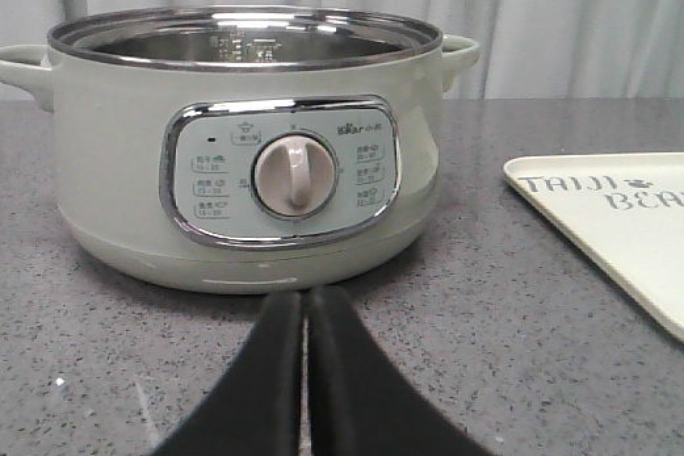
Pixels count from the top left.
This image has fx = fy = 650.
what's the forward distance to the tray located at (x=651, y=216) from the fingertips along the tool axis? Approx. 0.309 m.
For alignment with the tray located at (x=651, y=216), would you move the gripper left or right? Right.
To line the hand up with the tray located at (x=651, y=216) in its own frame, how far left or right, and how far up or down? 0.251 m right, 0.127 m down.
